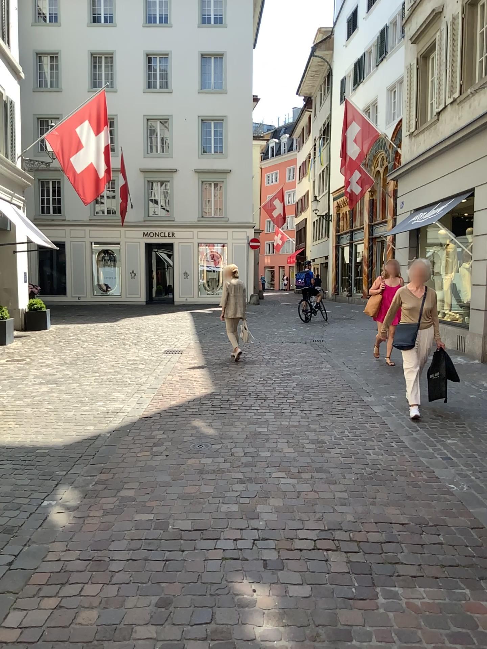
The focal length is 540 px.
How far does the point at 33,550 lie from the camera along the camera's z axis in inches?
117

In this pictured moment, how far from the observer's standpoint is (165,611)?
243 cm

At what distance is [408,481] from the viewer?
393 cm

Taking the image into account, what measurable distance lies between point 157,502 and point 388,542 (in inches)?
57.7

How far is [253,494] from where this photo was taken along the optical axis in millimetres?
3641

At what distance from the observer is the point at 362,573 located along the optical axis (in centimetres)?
273

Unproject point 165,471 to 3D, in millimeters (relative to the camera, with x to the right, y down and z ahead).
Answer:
(-598, 1118, 4055)

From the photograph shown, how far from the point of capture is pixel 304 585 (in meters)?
2.61

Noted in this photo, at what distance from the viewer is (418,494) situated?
3732 mm

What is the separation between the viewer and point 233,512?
3377mm

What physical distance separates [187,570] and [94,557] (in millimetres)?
534

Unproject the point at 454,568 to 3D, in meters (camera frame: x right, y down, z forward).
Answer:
(1.09, 1.28, 2.81)

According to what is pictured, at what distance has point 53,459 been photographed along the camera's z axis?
437cm

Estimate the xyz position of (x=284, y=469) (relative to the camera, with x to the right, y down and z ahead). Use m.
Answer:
(0.30, 1.11, 4.09)
